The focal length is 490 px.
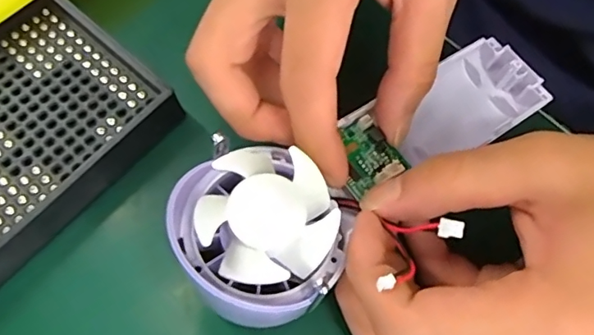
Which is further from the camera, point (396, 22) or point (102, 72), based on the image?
point (102, 72)

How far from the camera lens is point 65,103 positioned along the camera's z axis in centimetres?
21.6

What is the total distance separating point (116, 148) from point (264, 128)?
2.50 inches

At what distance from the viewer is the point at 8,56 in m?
0.22

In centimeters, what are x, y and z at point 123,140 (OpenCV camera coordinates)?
(-7.1, -1.1, 20.2)

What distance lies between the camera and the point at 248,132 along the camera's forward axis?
0.612 ft

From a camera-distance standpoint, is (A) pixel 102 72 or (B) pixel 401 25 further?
(A) pixel 102 72

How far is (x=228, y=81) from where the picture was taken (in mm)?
176

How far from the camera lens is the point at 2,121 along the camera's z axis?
8.32 inches

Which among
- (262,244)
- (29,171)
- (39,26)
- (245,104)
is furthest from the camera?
(39,26)

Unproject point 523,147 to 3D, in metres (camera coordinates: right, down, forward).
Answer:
(0.075, -0.007, 0.162)

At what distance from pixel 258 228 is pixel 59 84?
122 millimetres

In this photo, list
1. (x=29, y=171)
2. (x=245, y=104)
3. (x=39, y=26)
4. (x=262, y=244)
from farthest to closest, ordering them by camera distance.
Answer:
(x=39, y=26), (x=29, y=171), (x=245, y=104), (x=262, y=244)

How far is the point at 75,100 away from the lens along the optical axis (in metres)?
0.22

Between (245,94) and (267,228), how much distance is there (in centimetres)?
5.1

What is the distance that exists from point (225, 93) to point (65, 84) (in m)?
0.09

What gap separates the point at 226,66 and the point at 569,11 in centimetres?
21.8

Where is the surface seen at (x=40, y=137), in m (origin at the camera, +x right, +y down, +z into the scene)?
(-0.109, -0.013, 0.210)

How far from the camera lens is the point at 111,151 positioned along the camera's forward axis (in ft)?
0.66

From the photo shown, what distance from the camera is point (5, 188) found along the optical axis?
201mm

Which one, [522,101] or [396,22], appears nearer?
[396,22]

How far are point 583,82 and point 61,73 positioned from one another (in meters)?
0.28

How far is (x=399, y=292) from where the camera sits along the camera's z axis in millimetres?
151
